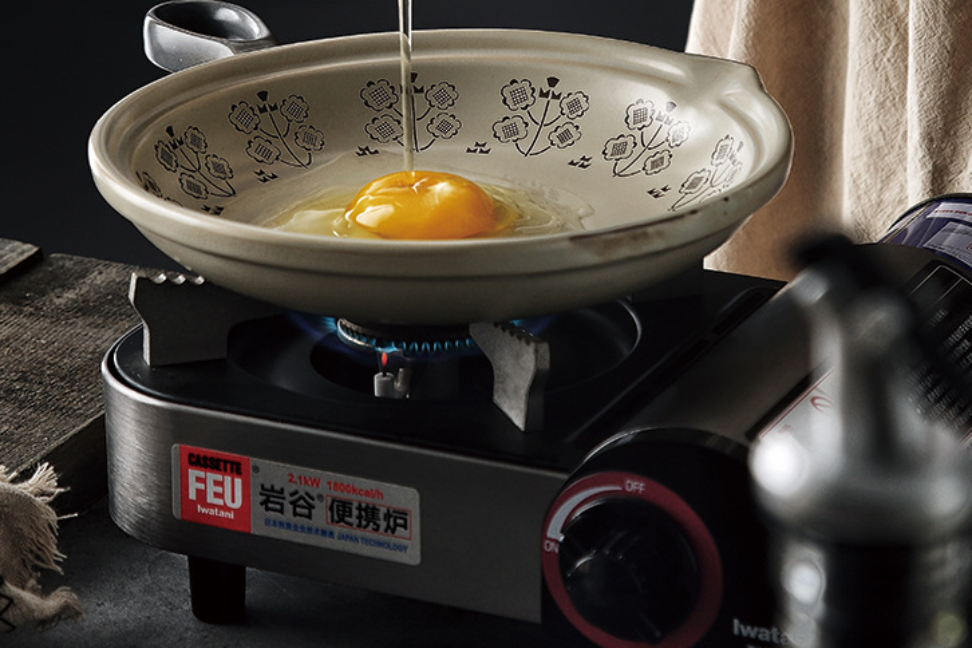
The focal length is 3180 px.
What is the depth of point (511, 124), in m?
1.128
